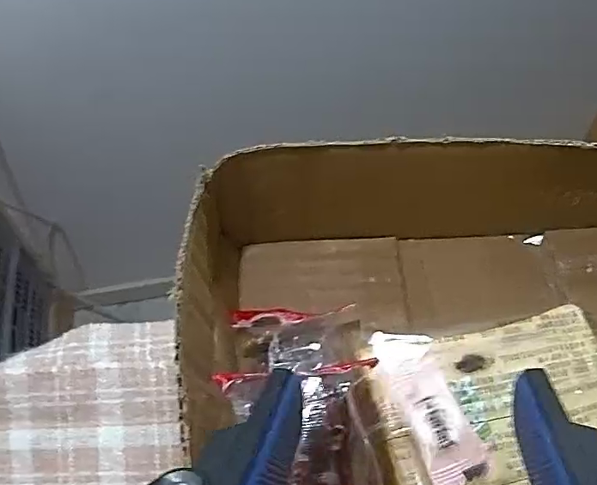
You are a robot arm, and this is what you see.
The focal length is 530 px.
From where the picture was taken, point 225,237 is about 244 millimeters away.
Along the camera's viewing axis, point 367,10 is 577 millimeters out.
Taking point 145,333 as the reference, point 544,54 is farther away by 411 millimeters.
Relative to the camera, point 212,386 sits at a depth of 193 millimeters.
A straight line from point 145,333 to point 544,54 would be 664 millimeters long.
